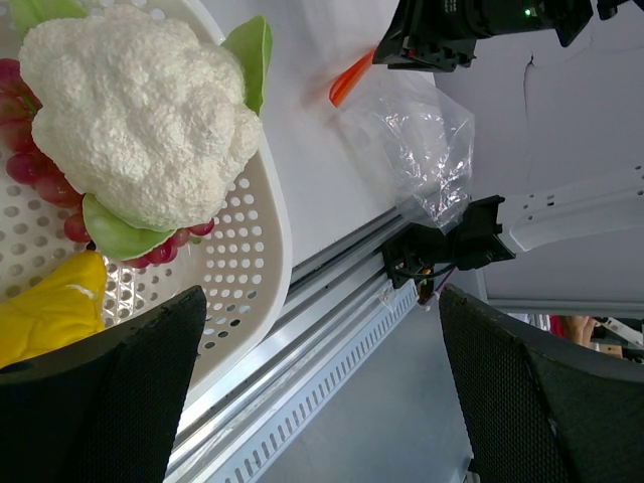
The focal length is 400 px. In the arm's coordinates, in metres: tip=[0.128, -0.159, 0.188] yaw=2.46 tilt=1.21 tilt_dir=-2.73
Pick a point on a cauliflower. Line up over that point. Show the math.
Cauliflower: pixel (144, 121)
Where the gripper would land: (112, 287)
Offset right in the picture ≈ -0.033 m (as if seen from straight overhead; perspective puts the point's pixel right of the landing spot)
Offset up in the picture ≈ 0.075 m
Picture right, in the arm's axes = (cos(yaw), sin(yaw)) = (cos(2.46), sin(2.46)) = (-0.777, 0.630)
Picture up, in the arm's axes = (-sin(yaw), cos(yaw)) = (-0.630, -0.777)
Move = offset right * picture right + offset up * picture up = -0.033 * (-0.777, 0.630) + 0.075 * (-0.630, -0.777) = (-0.022, -0.079) m
Goal = tip + move = (0.128, -0.159) + (-0.022, -0.079) = (0.106, -0.238) m
Length of the move = sqrt((-0.022)^2 + (-0.079)^2) = 0.082 m
Lined up before the move (within 0.02 m)? 0.082 >= 0.02, so no
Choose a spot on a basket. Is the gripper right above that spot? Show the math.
Basket: pixel (239, 264)
Where the gripper would land: (112, 287)
Offset right in the picture ≈ 0.073 m
Offset up in the picture ≈ 0.016 m
Picture right, in the arm's axes = (cos(yaw), sin(yaw)) = (cos(2.46), sin(2.46)) = (-0.777, 0.630)
Picture up, in the arm's axes = (-sin(yaw), cos(yaw)) = (-0.630, -0.777)
Move = offset right * picture right + offset up * picture up = 0.073 * (-0.777, 0.630) + 0.016 * (-0.630, -0.777) = (-0.067, 0.034) m
Goal = tip + move = (0.128, -0.159) + (-0.067, 0.034) = (0.061, -0.125) m
Length of the move = sqrt((-0.067)^2 + 0.034^2) = 0.075 m
Lined up (within 0.02 m)? 0.075 >= 0.02, so no
